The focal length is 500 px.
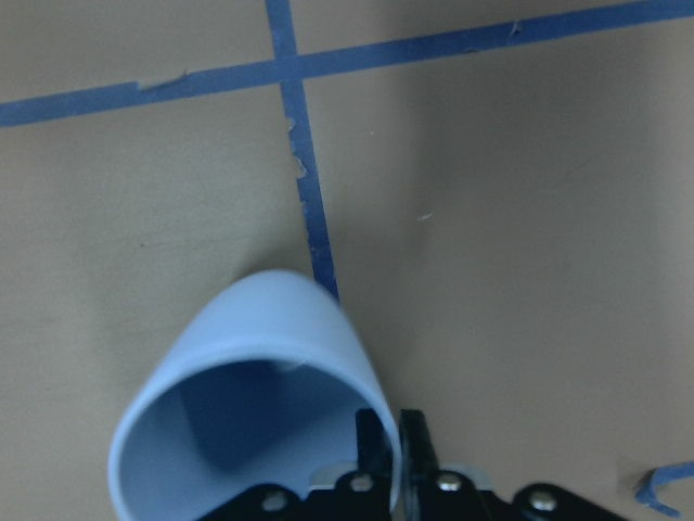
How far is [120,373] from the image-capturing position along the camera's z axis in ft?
0.777

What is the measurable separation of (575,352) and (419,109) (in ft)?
0.472

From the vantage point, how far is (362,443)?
13.7 cm

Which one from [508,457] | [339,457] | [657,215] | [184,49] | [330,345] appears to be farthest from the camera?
[508,457]

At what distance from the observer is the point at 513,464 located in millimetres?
264

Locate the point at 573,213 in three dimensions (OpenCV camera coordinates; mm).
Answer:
(106, -23, 239)

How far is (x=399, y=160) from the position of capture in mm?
227

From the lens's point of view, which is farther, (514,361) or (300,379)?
(514,361)

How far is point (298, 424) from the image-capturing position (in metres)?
0.197

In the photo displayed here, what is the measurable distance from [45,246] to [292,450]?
14.2 cm

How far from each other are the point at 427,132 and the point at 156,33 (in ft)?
0.401

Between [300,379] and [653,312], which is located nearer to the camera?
[300,379]

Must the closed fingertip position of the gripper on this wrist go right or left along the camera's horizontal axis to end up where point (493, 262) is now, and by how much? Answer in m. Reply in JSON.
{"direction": "right", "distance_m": 0.056}

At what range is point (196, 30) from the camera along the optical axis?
20.9 cm

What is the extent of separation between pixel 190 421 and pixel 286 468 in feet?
0.121

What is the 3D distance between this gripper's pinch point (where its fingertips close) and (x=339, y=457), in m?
0.023

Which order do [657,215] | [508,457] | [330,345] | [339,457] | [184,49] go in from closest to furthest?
[330,345] → [339,457] → [184,49] → [657,215] → [508,457]

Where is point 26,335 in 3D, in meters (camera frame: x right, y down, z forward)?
(-0.148, 0.034, 0.229)

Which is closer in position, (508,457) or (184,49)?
(184,49)

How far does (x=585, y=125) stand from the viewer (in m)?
0.231

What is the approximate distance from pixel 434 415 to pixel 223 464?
4.75 inches

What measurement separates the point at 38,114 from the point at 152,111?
1.85 inches

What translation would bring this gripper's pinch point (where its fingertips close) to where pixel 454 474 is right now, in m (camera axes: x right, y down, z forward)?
(0.012, -0.009, -0.045)

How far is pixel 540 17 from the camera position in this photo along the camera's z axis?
22.0cm

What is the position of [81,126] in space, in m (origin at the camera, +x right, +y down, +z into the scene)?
(-0.114, -0.058, 0.213)

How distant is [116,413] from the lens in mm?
241

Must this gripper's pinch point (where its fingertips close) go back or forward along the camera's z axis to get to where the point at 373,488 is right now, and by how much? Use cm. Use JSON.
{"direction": "back", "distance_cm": 4.9}
